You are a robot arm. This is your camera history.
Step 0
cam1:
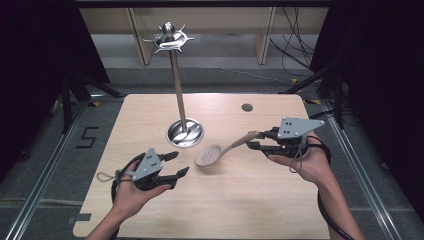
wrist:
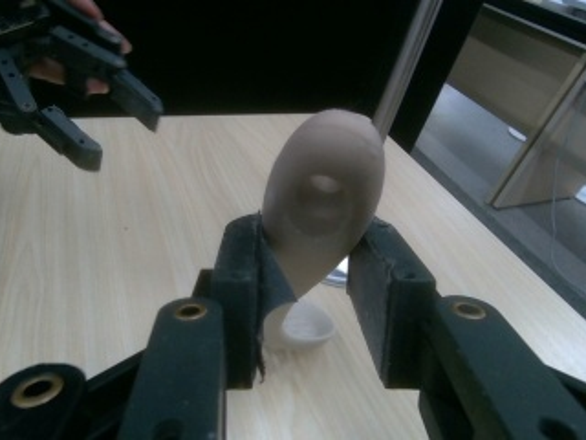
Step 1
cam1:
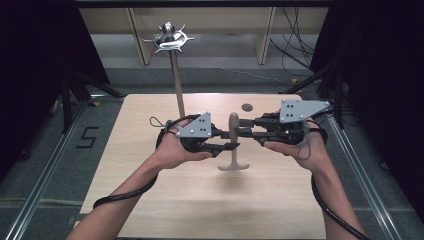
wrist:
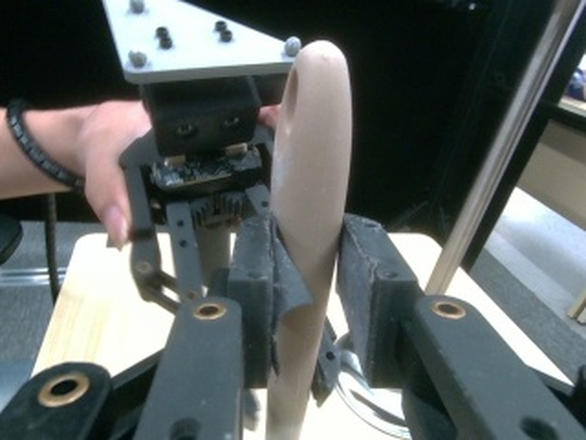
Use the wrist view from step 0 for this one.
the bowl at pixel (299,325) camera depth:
341 millimetres
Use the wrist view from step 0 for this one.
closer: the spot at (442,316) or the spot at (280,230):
the spot at (442,316)
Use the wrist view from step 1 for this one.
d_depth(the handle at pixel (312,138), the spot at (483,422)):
35 millimetres
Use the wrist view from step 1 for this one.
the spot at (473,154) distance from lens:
1524 millimetres
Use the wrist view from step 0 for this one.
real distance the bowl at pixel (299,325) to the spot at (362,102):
1401 millimetres
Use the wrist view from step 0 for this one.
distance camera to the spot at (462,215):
556 millimetres
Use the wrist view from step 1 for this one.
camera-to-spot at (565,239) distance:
2322 millimetres
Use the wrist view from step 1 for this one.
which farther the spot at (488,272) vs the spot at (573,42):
the spot at (488,272)
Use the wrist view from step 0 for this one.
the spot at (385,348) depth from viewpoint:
79 millimetres
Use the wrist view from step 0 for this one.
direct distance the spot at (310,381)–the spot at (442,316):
275 millimetres
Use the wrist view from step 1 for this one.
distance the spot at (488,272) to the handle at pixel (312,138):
2027 millimetres
